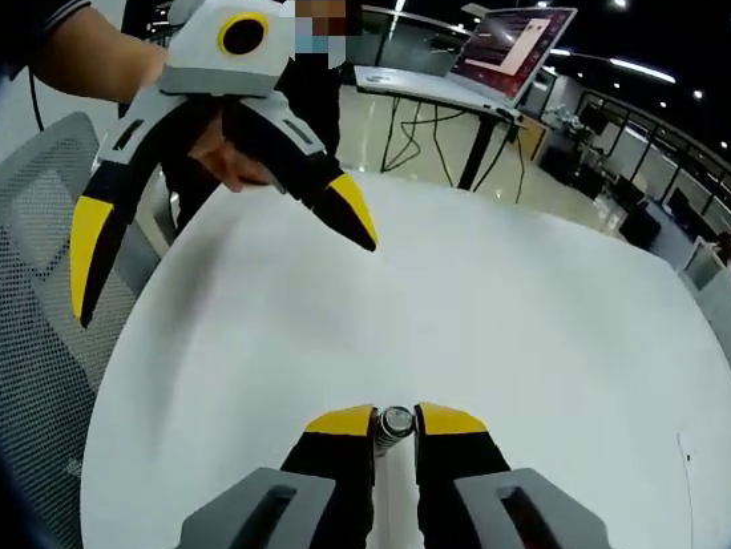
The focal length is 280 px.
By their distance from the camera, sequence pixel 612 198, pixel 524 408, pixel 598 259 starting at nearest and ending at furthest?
pixel 524 408
pixel 598 259
pixel 612 198

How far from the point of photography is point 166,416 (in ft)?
0.419

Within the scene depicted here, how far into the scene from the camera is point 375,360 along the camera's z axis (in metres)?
0.188

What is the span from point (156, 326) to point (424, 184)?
0.402 metres

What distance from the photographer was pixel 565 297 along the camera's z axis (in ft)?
0.910

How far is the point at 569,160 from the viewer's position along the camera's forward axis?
3.490 meters

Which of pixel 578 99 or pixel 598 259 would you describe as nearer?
pixel 598 259

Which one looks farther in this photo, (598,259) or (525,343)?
(598,259)

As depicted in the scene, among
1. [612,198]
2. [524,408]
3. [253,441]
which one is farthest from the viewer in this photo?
[612,198]

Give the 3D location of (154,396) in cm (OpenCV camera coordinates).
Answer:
(-14.2, 7.8, 13.5)

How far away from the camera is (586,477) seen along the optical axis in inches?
4.74

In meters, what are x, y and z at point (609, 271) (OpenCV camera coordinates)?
(0.420, -0.010, 0.353)

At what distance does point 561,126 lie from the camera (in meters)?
3.517

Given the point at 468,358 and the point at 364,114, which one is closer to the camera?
the point at 468,358

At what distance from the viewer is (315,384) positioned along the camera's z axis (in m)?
0.168

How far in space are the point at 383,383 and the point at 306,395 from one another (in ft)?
0.167

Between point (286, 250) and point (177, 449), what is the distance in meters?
0.194

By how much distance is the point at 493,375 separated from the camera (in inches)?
7.46

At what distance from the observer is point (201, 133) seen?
0.157 m

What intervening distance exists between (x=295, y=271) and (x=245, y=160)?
0.341 feet

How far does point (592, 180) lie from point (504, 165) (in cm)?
183.6

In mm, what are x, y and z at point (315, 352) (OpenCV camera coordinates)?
(-34, 53, 185)

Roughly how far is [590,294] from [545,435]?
24.2 cm
